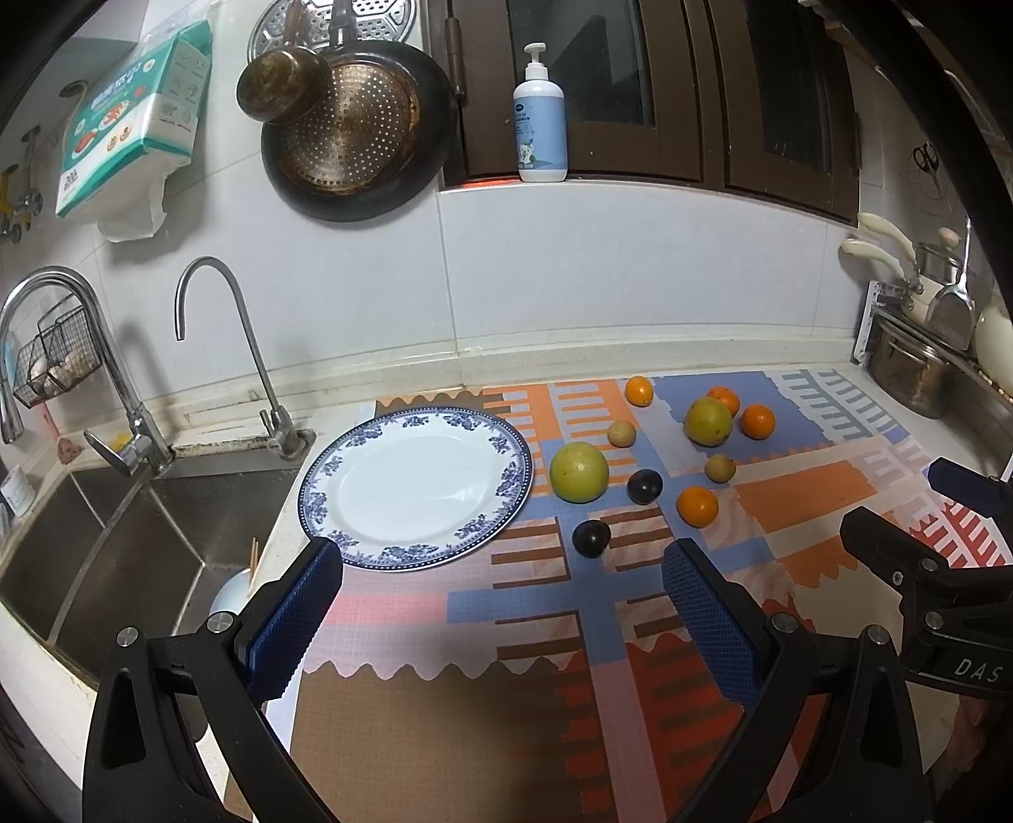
<question>Order the blue-and-white plate at (416, 487) and the yellow-green fruit at (578, 470) by distance to the camera: which is closest?</question>
<answer>yellow-green fruit</answer>
<question>Quick check: width of the yellow-green fruit at (578, 470)? Report lengths in centimetres.</question>
<answer>4.8</answer>
<question>Say the depth of the small dark plum at (592, 535). Report lengths in centimetres.</question>
<answer>26.4</answer>
